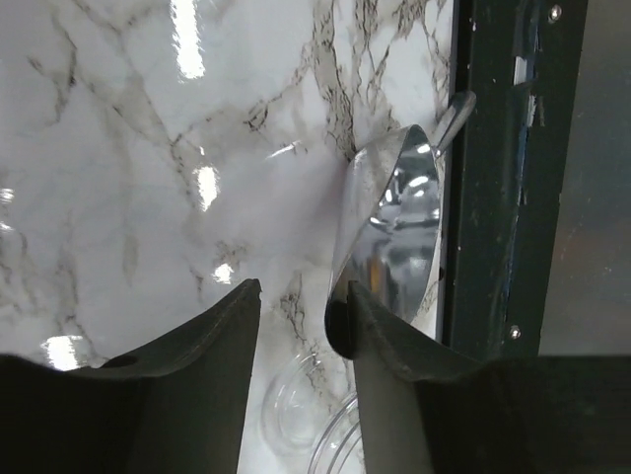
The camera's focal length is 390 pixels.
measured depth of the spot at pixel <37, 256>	13.5 centimeters.
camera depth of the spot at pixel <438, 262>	25.4 centimeters.
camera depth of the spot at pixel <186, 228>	16.1 centimeters.
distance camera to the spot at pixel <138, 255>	15.3 centimeters.
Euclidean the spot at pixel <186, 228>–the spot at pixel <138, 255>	2.1 centimeters.
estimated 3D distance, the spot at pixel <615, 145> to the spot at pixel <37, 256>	44.2 centimeters.
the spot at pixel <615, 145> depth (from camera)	35.2 centimeters.
